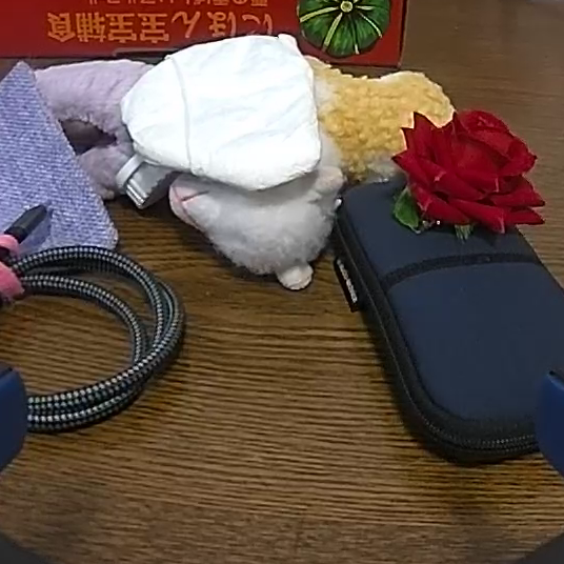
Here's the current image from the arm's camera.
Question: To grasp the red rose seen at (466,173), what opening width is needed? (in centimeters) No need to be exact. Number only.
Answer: 5

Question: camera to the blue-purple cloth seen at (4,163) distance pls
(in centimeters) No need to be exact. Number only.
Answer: 34

